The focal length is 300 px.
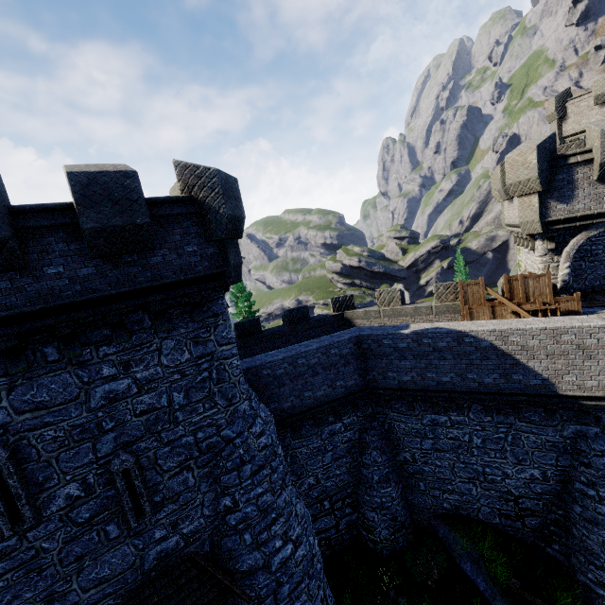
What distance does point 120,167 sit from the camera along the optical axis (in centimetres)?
713

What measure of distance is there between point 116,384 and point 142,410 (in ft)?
3.29

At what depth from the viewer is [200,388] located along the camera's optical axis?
9000mm

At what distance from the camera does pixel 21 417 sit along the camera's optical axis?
6781 mm

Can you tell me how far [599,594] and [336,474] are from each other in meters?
9.99

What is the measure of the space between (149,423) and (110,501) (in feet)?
6.71

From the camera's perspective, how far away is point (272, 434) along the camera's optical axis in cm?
1031

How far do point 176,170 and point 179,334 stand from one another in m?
4.47

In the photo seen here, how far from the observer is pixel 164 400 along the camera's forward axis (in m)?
8.45

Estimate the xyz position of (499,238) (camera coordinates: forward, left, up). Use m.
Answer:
(68.44, -44.59, 14.44)

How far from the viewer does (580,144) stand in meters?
15.8

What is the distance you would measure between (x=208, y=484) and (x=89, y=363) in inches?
199

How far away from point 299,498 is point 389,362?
6.43 m

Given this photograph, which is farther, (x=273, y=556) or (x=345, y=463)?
(x=345, y=463)

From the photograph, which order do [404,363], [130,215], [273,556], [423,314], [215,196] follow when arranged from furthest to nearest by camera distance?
[423,314], [404,363], [273,556], [215,196], [130,215]

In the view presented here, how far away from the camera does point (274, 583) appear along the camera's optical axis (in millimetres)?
9633

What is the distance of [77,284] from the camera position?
6855 mm

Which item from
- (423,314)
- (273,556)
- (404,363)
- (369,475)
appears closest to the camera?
(273,556)

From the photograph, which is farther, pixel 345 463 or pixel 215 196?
pixel 345 463

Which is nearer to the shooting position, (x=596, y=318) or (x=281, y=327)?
(x=596, y=318)

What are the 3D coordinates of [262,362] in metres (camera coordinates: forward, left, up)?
(12.12, 1.61, -2.40)

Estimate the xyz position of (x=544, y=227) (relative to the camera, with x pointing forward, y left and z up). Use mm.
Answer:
(13188, -10571, 3276)

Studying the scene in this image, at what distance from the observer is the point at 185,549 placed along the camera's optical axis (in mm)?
8969
